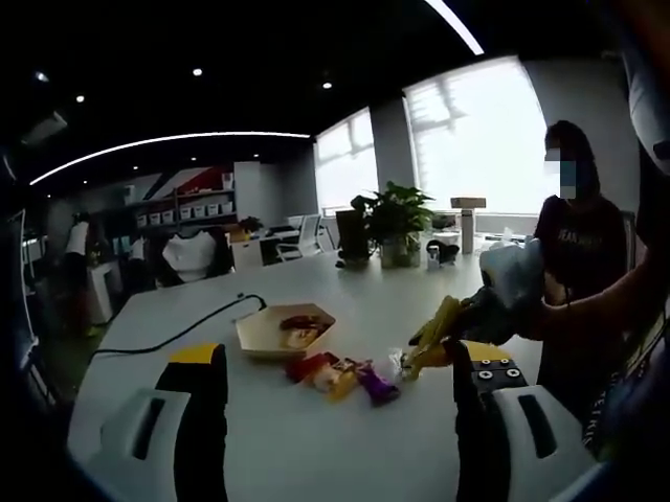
<question>distance camera the snacks near <343, 374>
Measure in feet. Reply in plain English.</question>
<answer>0.9 ft or so.</answer>
<question>I need to know which of the surface at <356, 149> and the surface at <419, 150> is farther from the camera. Reply in plain English.</question>
<answer>That would be the surface at <356, 149>.</answer>
<question>Estimate the real-world distance between the snacks near <343, 374> and the surface at <419, 150>. Measure in feet. Reply in plain English.</question>
<answer>Approximately 8.8 ft.</answer>
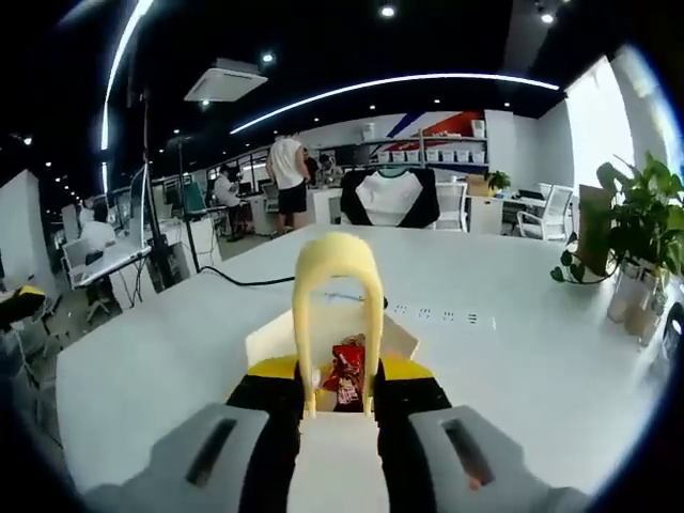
<question>distance camera the red-wrapped snack near <347, 376>
Measure in feet. Reply in plain English.</question>
<answer>0.7 ft or so.</answer>
<question>I need to know which of the surface at <216, 390> and the surface at <295, 164> is farther from the camera. Reply in plain English.</question>
<answer>That would be the surface at <295, 164>.</answer>
<question>Estimate the real-world distance between the red-wrapped snack near <347, 376> and the surface at <216, 390>. Measure in feet. Reply in plain English.</question>
<answer>Approximately 0.5 ft.</answer>
